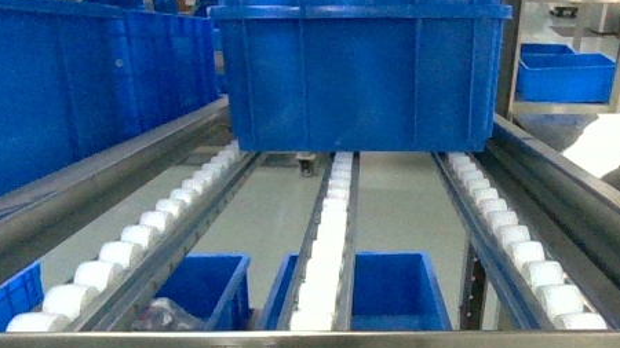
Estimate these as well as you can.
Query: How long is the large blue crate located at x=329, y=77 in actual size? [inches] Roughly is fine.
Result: 12 inches
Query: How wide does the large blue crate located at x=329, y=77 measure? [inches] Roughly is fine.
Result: 6 inches
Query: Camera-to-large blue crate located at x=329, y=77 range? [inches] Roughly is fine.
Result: 26 inches
